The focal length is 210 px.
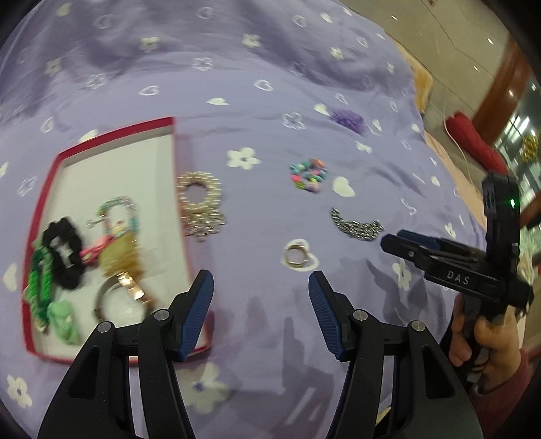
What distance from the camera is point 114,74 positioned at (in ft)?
0.89

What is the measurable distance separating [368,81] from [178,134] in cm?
58.9

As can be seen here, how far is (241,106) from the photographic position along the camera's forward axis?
329mm

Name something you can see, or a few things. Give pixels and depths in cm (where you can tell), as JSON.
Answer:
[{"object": "gold ring", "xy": [296, 257]}, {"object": "red box", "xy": [49, 186]}, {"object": "colourful bead bracelet", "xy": [309, 176]}, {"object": "purple scrunchie", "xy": [348, 120], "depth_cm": 37.0}, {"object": "silver beaded bracelet", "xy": [200, 206]}, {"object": "black scrunchie", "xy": [64, 257]}]

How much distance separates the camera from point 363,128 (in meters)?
0.38

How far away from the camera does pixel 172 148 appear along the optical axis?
250mm

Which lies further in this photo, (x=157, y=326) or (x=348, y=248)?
(x=348, y=248)

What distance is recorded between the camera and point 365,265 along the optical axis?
208 mm

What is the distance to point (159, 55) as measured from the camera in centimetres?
30.2

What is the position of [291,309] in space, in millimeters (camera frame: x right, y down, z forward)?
(26, 75, 167)

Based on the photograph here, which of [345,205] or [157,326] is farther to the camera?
[345,205]

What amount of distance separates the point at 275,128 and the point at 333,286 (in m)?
0.26

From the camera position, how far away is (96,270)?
0.15 meters

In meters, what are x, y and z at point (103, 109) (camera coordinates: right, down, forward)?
(-0.292, -0.209, 0.262)

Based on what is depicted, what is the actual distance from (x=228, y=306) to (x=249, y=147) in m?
0.21

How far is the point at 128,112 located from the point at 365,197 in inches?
16.37

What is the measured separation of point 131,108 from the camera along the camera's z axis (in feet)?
0.91

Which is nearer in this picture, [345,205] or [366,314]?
[366,314]
